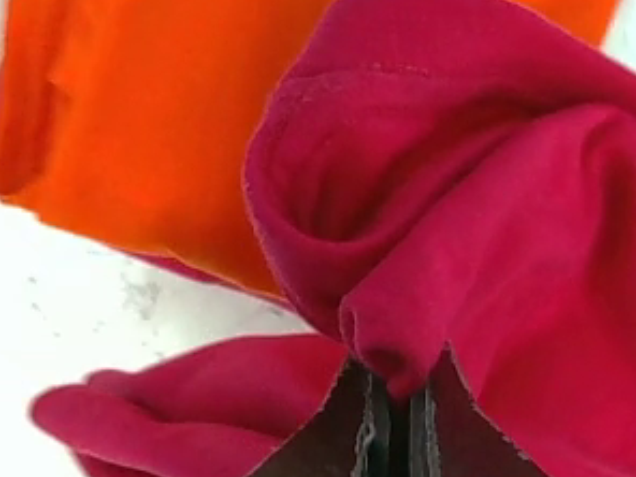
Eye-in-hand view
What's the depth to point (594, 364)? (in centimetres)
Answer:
approx. 16.9 cm
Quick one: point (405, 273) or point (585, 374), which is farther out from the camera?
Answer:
point (585, 374)
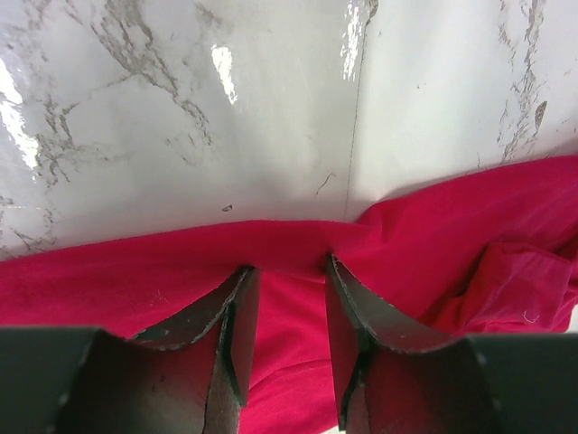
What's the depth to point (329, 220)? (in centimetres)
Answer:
approx. 15.8 cm
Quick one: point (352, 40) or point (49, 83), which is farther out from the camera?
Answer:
point (352, 40)
